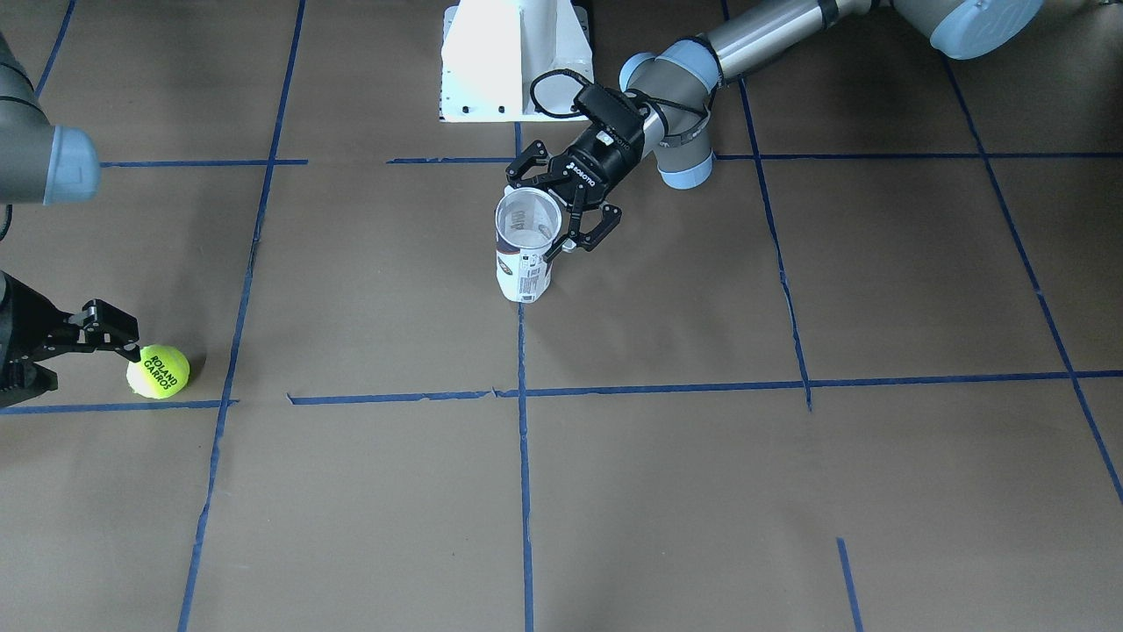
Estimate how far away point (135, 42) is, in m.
1.06
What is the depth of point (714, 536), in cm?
76.8
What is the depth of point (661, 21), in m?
1.13
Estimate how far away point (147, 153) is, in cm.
96.8
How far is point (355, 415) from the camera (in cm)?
81.3
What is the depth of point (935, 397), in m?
0.86
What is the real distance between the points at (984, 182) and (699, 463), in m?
0.71
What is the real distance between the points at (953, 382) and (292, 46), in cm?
120.5
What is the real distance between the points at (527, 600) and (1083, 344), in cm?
89.2
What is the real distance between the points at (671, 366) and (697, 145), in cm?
30.4
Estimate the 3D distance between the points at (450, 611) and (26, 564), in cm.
50.8
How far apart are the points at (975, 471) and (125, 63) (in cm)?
147.5
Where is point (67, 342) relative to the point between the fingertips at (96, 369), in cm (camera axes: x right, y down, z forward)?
3.0, -3.3, -7.6
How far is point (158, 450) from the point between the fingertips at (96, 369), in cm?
14.0
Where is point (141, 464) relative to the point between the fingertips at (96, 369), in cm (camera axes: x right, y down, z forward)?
-0.6, 13.0, 8.4
